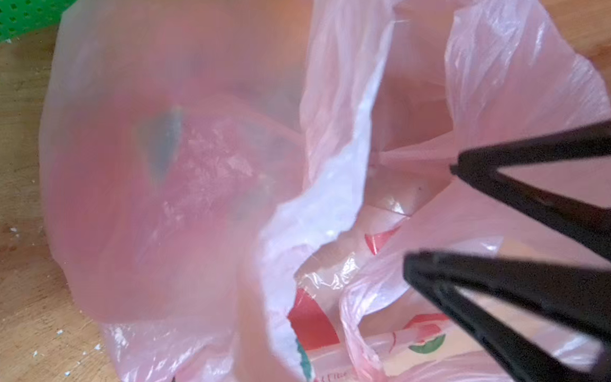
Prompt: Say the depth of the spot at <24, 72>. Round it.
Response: About 0.20 meters

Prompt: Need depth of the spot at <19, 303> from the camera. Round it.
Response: About 0.18 meters

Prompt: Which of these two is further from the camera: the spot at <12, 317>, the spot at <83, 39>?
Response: The spot at <12, 317>

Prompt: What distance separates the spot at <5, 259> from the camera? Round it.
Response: About 0.18 meters

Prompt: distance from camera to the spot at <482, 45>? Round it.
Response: About 0.22 meters

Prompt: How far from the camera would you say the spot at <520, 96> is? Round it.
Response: About 0.23 meters

